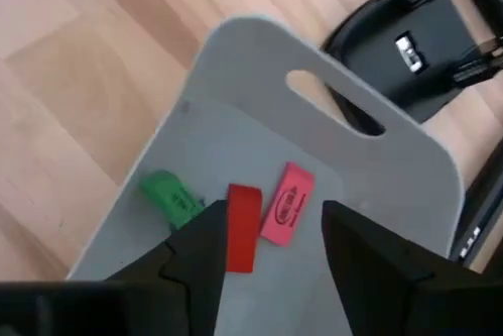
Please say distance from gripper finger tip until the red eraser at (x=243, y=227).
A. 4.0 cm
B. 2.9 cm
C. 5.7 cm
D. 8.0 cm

D. 8.0 cm

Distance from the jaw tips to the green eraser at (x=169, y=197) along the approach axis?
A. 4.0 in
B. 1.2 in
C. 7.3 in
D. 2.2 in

D. 2.2 in

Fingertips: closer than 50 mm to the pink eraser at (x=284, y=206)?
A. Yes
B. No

B. No

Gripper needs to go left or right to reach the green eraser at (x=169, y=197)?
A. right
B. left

B. left

